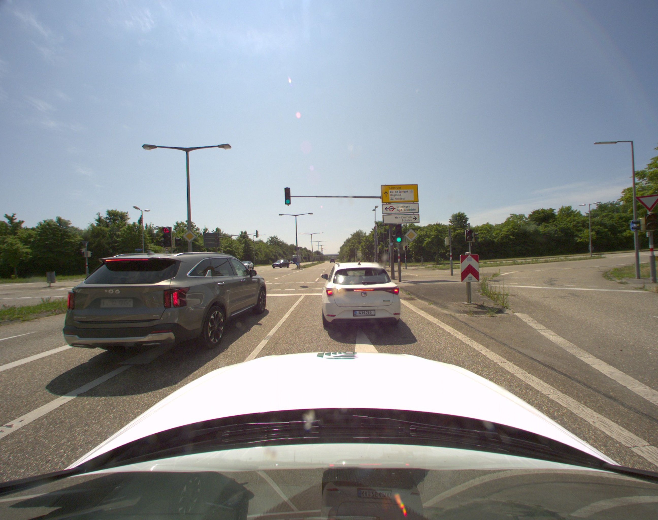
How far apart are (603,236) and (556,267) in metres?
51.1

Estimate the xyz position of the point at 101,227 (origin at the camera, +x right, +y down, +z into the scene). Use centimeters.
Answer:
(-4697, -621, 4988)

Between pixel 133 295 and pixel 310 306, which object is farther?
pixel 310 306

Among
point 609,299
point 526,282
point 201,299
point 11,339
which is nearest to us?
point 201,299

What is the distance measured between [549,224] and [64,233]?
97.0m

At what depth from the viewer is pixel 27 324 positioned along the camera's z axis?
6.24 m

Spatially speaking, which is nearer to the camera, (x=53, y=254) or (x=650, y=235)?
(x=53, y=254)

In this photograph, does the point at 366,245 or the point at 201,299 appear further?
the point at 366,245

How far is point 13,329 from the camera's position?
19.4ft

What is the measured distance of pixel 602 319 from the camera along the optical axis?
17.6 feet

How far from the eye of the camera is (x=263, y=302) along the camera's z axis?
740 centimetres

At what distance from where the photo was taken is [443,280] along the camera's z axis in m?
14.9

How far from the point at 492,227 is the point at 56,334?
7009 centimetres

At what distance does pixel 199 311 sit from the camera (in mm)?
3936

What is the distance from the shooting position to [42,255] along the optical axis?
130 ft

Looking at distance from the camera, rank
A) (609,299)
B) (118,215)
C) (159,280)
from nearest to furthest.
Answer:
1. (159,280)
2. (609,299)
3. (118,215)

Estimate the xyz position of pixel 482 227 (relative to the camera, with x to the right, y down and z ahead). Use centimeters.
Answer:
(3482, -720, 5761)

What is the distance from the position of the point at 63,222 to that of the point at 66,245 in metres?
3.92

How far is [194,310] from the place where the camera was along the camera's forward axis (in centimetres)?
380

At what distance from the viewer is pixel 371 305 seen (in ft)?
15.8

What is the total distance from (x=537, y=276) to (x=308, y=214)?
3136 cm

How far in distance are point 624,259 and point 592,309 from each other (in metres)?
33.0

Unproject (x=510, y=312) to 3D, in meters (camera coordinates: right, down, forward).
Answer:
(4.49, 1.35, 6.23)
